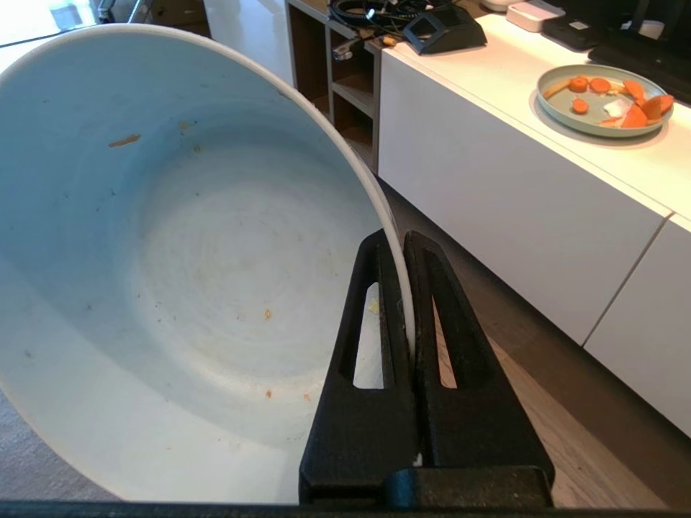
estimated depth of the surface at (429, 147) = 88.0 cm
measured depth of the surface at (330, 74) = 107.0 cm
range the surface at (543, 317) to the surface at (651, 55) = 51.8 cm
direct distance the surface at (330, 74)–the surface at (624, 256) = 74.9 cm
